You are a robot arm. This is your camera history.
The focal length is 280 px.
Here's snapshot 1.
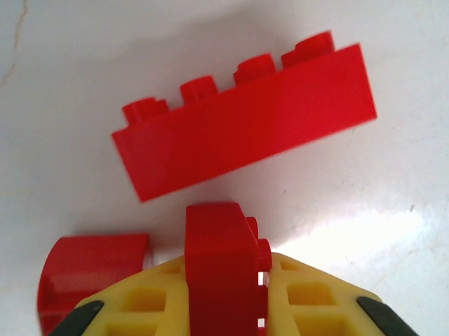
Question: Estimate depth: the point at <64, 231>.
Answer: 10.4 cm

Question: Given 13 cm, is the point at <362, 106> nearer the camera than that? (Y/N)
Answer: Y

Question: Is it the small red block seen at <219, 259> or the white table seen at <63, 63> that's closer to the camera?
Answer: the small red block

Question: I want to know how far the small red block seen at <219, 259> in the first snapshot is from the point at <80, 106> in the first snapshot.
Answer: 7.0 cm

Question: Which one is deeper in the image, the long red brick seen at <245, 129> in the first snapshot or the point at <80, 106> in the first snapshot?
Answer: the point at <80, 106> in the first snapshot

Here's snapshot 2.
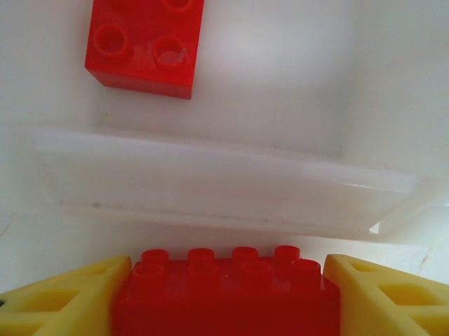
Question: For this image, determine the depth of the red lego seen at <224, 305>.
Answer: 7.3 cm

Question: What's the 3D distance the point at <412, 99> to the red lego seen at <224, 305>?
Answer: 11.2 cm

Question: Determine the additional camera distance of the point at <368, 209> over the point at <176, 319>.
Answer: 4.3 cm

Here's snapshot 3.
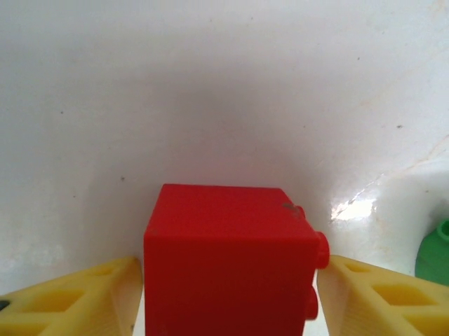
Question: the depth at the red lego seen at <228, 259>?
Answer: 6.0 cm

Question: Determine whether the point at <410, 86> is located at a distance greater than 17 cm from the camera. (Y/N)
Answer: N

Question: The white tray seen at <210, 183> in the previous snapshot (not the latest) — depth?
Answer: 10.5 cm

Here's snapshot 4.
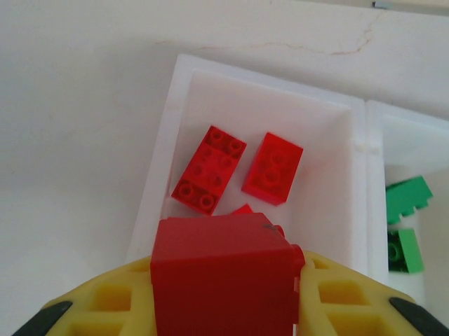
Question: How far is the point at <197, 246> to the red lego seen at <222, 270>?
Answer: 1.0 cm

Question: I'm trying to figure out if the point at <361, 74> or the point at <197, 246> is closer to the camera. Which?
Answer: the point at <197, 246>

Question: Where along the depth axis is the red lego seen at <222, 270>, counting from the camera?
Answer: 7.0 cm

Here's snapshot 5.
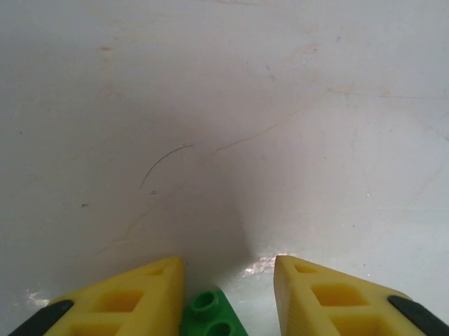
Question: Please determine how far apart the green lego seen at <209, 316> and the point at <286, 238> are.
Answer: 4.1 cm

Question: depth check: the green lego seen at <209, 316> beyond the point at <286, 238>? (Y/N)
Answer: N

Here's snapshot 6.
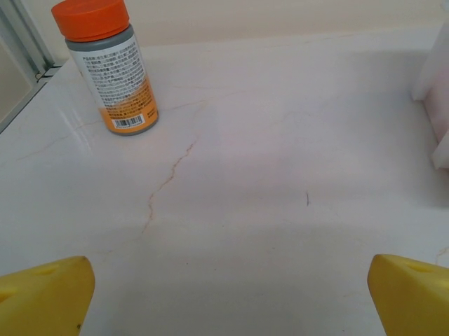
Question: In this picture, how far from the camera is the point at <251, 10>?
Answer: 38.1 cm

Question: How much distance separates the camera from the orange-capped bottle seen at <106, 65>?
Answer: 20.8 cm

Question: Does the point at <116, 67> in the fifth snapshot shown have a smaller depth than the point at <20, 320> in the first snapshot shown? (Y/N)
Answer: Y

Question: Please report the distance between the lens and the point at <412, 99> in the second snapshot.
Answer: 11.6 cm

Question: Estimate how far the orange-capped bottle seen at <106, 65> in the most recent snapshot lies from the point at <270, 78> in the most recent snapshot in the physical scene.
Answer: 18.1 cm

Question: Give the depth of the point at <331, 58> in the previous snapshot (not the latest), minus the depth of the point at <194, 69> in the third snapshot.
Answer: 2.8 cm

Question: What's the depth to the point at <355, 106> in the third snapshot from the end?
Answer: 17.5 cm

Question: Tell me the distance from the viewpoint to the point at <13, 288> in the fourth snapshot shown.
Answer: 17.6 cm

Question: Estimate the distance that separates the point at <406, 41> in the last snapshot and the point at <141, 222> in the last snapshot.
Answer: 39.1 cm

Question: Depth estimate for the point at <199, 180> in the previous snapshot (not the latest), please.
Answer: 9.4 cm

